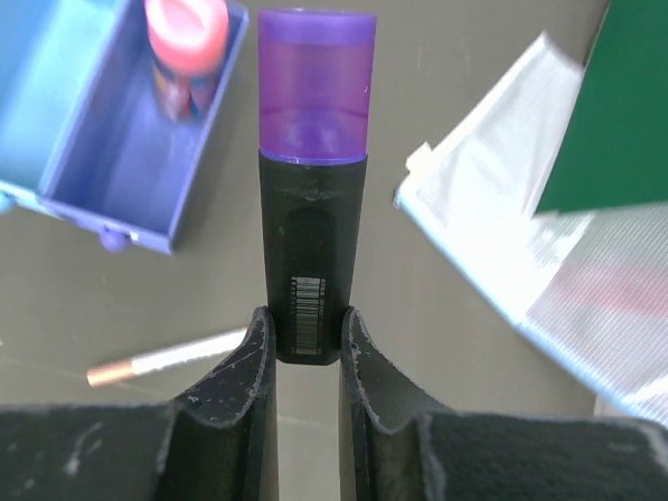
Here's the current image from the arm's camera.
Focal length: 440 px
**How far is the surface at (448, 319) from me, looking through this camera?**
39.1 cm

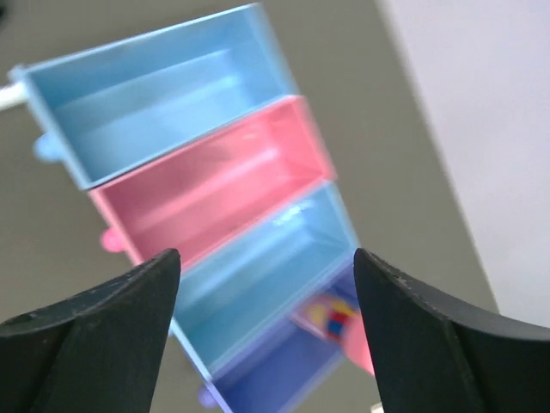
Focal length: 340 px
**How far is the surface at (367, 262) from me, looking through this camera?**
13.0 cm

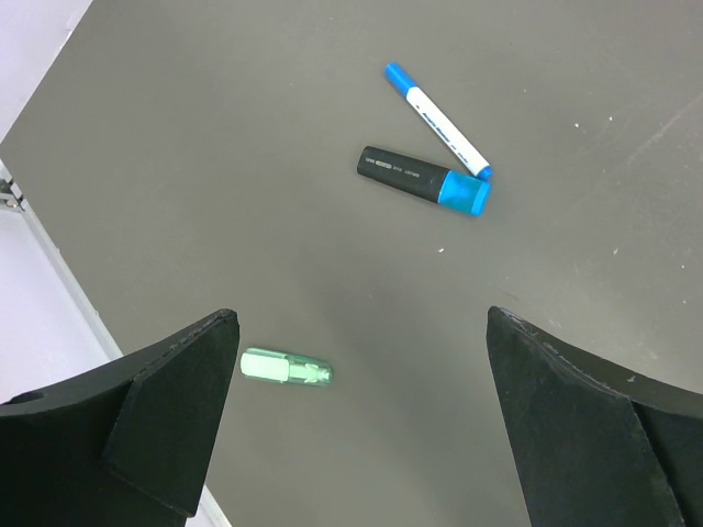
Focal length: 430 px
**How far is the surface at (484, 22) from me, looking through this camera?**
32.6 cm

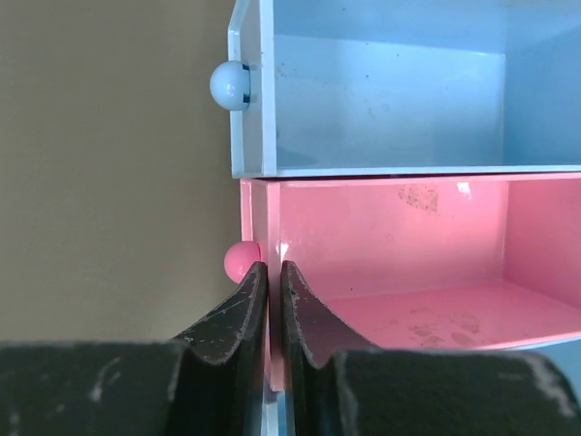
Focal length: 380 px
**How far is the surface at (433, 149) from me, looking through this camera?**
21.6 cm

